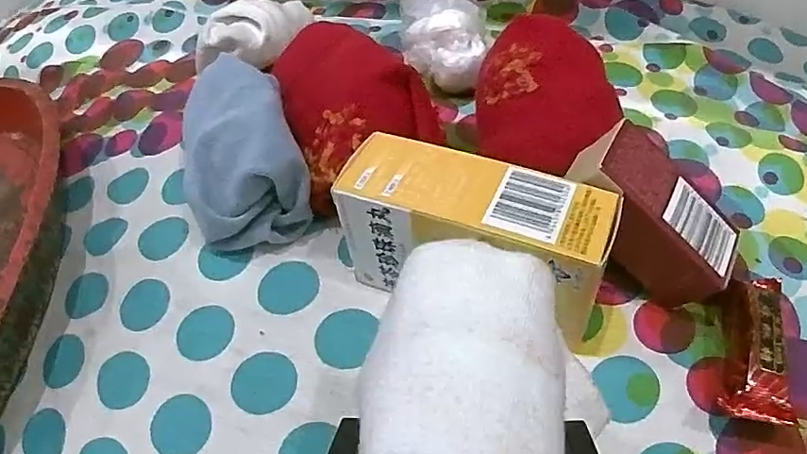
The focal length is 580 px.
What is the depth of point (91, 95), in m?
0.298
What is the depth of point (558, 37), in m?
0.210
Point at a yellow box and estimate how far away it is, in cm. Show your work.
Position in the image: (402, 194)
Opposite edges: (332, 190), (602, 272)
Span in pixels = √((602 − 332)² + (272 − 190)²) = 282 px
Real span ≈ 8.5 cm
Depth = focal length × real span / span in pixels = 580 × 8.5 / 282 = 17.5 cm
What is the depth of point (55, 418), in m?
0.182
